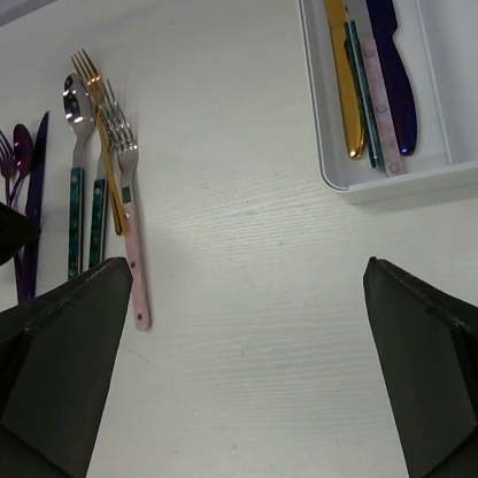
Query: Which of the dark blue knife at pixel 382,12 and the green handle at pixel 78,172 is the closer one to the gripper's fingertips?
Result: dark blue knife
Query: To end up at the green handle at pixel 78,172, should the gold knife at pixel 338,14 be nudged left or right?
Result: left
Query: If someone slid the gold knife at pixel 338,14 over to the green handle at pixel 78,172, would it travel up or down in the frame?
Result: down
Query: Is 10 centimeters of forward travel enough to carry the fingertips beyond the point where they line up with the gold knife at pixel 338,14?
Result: no
